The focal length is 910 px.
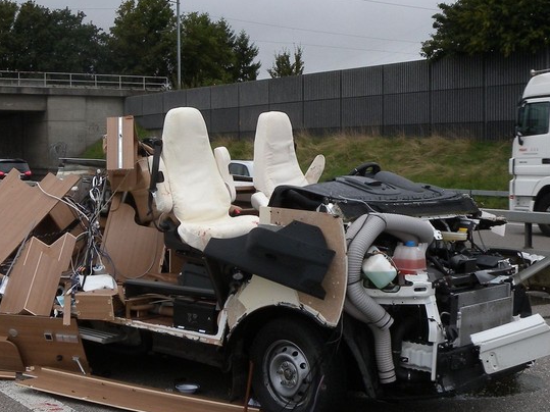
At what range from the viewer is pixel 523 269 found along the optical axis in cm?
665

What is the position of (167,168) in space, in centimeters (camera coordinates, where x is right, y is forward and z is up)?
(-84, 713, 29)

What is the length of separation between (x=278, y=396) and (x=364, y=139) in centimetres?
3369

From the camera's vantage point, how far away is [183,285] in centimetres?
666

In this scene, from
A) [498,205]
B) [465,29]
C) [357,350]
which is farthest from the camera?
[465,29]

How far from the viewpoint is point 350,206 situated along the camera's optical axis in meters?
5.95

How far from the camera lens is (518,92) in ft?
112

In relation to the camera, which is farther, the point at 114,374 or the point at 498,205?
the point at 498,205

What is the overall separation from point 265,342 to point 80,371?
5.58ft

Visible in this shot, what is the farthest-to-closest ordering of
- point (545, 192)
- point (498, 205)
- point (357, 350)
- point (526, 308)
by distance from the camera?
point (498, 205)
point (545, 192)
point (526, 308)
point (357, 350)

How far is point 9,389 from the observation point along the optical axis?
6649 mm

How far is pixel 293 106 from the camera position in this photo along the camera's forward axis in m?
43.6

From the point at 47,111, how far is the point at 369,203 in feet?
177

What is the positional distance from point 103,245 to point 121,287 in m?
0.64

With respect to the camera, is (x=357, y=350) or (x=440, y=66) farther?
(x=440, y=66)

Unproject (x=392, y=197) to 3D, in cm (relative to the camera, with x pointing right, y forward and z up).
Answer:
(76, 611, 6)

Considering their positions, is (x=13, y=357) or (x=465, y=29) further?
(x=465, y=29)

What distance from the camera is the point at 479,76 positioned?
35458 mm

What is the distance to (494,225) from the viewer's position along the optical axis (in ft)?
22.6

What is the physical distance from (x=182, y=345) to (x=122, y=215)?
1.50m

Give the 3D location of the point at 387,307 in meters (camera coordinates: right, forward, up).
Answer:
(0.67, 5.60, -0.61)

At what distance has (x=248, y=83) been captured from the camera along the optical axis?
46.4 meters

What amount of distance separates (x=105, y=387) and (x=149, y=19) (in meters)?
72.1
